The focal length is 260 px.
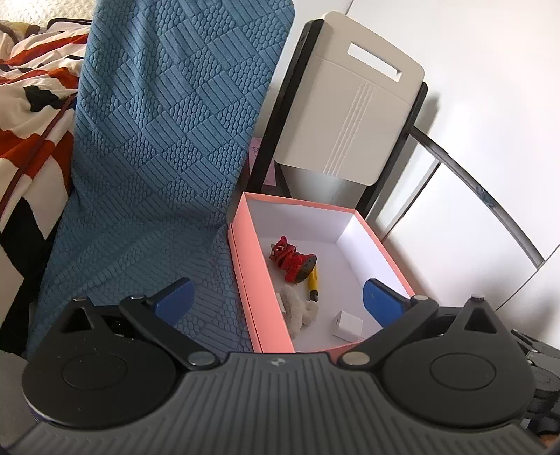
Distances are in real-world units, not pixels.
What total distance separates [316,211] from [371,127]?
0.236 meters

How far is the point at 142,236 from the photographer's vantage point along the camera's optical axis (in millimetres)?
486

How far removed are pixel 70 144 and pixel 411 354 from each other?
62.6cm

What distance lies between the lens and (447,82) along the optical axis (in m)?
0.557

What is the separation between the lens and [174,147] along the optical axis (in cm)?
46.5

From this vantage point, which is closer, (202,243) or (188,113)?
(188,113)

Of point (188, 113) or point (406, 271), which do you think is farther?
point (406, 271)

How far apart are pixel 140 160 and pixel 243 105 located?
22.7cm

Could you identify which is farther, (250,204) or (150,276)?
(250,204)

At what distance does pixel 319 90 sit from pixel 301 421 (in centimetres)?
53.0

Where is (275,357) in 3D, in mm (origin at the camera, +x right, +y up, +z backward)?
(-3, -34, -63)

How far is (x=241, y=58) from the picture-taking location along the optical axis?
1.327ft

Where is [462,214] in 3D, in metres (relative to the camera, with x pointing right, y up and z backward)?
(0.425, 0.025, -0.541)

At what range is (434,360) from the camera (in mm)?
56

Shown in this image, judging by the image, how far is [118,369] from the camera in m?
0.050

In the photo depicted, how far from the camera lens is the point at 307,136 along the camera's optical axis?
0.532 metres

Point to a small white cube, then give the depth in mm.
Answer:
(348, 326), 491 mm

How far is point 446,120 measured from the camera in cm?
57.8
